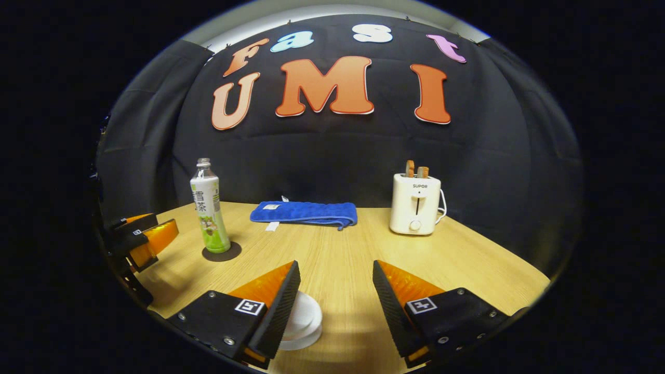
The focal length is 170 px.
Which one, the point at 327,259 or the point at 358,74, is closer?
the point at 327,259

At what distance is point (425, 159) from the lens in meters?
0.572

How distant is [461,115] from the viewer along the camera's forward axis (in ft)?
1.520

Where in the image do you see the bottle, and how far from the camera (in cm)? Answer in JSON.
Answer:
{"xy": [210, 218], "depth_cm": 24.8}

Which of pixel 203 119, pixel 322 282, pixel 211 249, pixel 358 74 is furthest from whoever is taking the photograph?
pixel 203 119

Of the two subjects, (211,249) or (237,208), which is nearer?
(211,249)

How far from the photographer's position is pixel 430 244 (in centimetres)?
32.9

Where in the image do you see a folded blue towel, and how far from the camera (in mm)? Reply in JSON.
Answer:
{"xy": [303, 213], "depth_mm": 503}

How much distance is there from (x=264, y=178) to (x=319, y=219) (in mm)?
349

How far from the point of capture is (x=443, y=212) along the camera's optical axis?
0.570 meters

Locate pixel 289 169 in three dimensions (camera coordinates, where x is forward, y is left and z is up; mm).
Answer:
(646, 176, 102)

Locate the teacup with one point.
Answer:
(303, 322)

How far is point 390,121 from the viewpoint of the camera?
544 millimetres

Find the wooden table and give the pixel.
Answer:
(467, 270)

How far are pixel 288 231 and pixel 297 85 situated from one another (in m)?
0.611

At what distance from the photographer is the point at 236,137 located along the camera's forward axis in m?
0.620

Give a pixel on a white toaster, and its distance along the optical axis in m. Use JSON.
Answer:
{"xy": [415, 211], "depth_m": 0.382}

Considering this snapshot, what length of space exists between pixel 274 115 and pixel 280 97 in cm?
9.0

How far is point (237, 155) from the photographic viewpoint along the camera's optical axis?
2.118ft

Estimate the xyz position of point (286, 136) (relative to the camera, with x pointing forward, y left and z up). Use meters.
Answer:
(0.604, 0.184, 0.243)

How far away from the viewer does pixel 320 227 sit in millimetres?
477

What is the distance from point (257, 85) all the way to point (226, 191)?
1.929 ft
